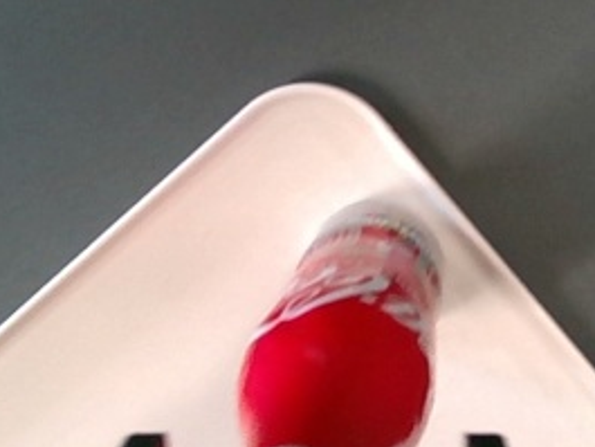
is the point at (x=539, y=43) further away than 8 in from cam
Yes
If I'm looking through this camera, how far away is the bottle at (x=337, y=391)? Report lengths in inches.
Roughly 7.5 in
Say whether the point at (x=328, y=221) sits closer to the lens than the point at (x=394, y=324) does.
No
